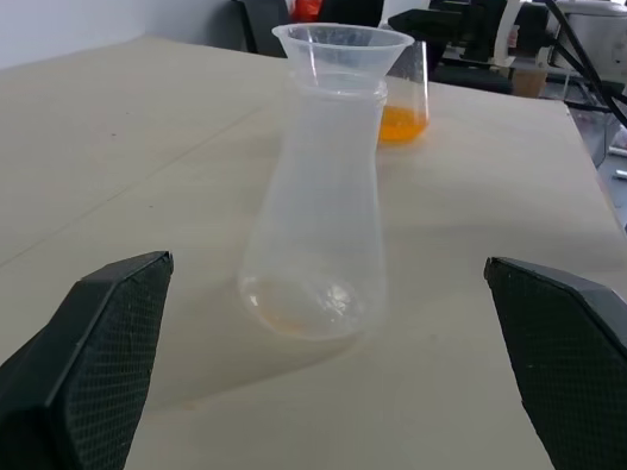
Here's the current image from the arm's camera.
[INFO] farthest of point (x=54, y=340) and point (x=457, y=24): point (x=457, y=24)
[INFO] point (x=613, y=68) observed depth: 37 cm
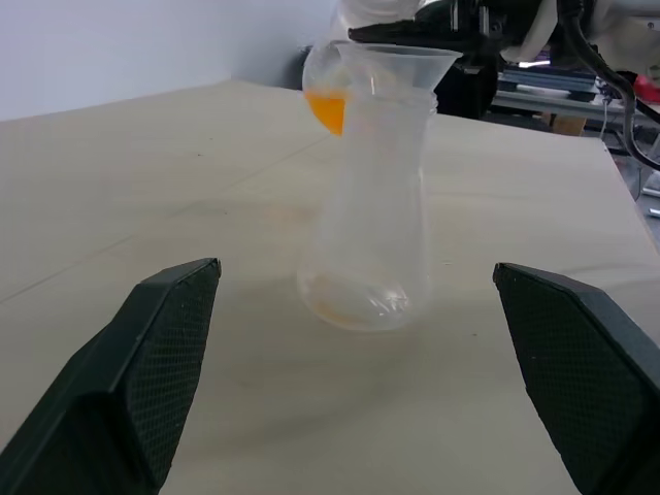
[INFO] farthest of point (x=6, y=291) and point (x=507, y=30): point (x=6, y=291)
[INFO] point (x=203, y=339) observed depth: 9 cm
